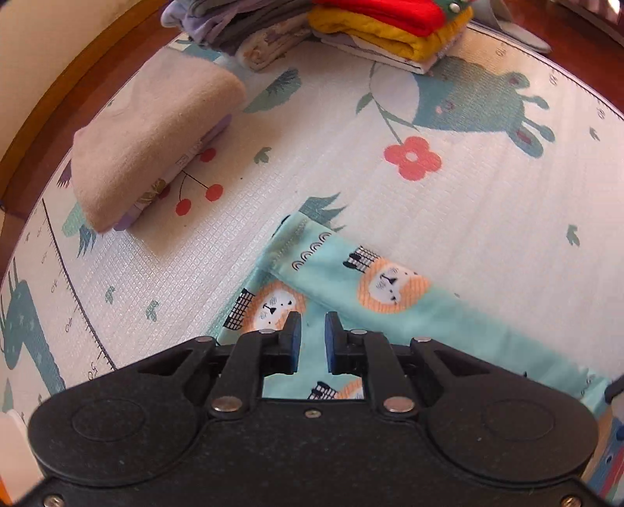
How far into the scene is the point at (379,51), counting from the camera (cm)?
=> 33.3 cm
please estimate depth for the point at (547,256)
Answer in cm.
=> 22.1 cm
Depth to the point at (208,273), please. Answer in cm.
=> 29.5 cm
